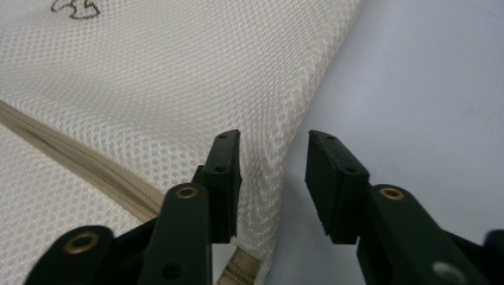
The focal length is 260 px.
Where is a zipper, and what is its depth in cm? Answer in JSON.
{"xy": [76, 158], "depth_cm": 11.3}
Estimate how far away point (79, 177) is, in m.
0.110
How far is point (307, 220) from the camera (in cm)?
11.3
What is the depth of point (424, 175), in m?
0.118
